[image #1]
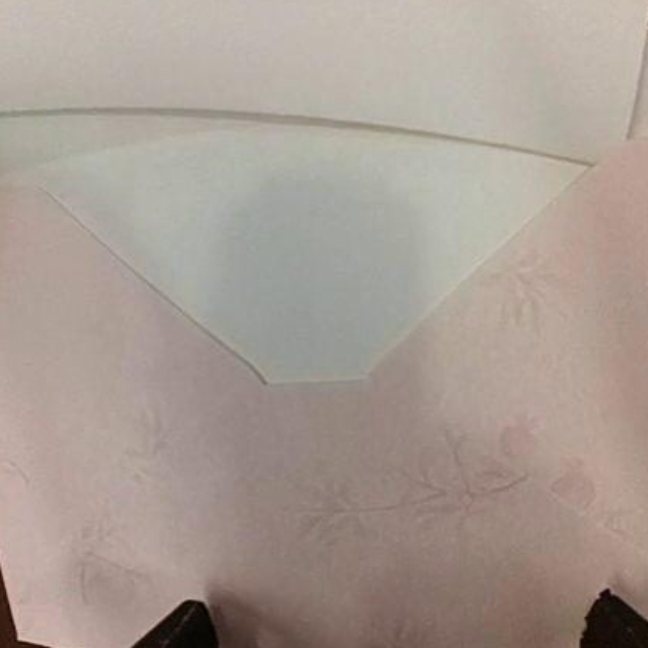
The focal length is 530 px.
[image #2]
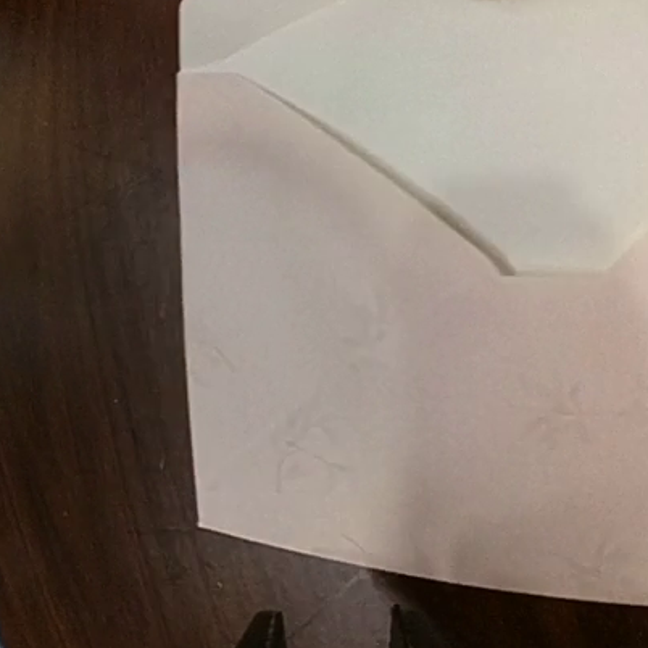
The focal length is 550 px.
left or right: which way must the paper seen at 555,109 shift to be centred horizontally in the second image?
left
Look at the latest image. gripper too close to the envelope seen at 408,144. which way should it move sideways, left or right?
left
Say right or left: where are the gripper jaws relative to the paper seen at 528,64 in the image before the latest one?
left
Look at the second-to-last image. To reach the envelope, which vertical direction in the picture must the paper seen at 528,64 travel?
down
